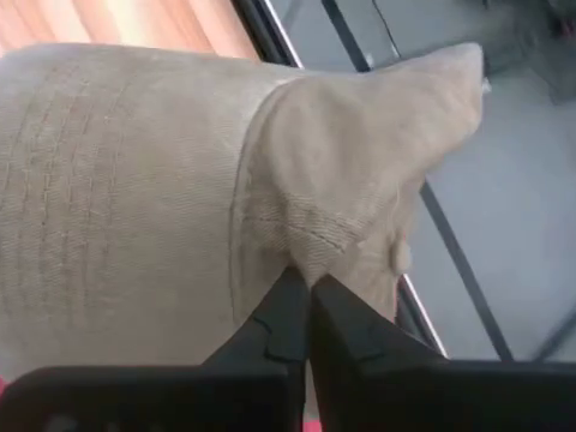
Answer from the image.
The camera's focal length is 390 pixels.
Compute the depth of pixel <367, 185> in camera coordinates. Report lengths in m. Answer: Around 0.105 metres.
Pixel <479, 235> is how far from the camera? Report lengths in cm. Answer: Around 169.9 centimetres.
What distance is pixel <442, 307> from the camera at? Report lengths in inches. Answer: Around 59.8 inches.
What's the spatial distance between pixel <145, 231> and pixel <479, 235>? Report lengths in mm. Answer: Around 1807 millimetres.
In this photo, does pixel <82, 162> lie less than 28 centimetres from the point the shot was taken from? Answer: Yes.
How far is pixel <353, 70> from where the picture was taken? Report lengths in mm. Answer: Around 1537 millimetres.
